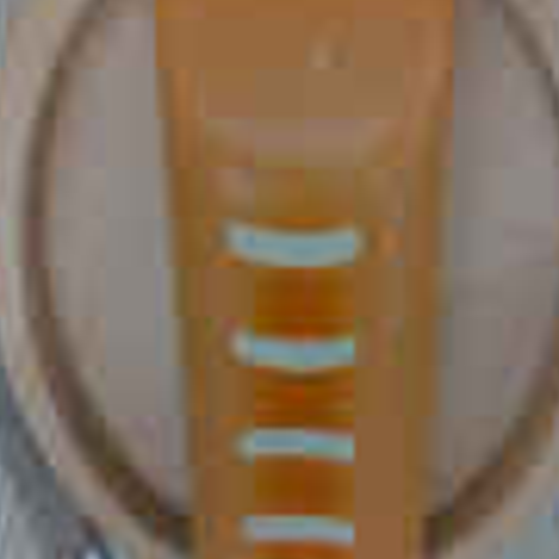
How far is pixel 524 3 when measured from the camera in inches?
5.28

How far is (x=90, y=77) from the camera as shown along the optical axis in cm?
15.1

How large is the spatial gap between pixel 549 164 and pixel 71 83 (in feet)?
0.316

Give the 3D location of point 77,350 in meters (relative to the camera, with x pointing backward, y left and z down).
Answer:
(-0.172, 0.045, 0.012)

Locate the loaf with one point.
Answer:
(313, 257)

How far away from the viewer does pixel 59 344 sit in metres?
0.170

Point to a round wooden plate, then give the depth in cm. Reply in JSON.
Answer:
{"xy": [65, 245], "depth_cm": 16.4}

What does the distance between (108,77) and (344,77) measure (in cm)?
5.2

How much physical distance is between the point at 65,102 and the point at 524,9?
0.292 feet

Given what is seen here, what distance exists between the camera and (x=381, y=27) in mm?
124

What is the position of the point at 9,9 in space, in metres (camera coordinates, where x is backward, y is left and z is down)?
(-0.163, 0.057, -0.043)

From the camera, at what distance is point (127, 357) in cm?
17.3

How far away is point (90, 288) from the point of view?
16.8cm

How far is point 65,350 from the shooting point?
172 millimetres

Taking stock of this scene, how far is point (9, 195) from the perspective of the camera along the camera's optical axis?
0.152 m
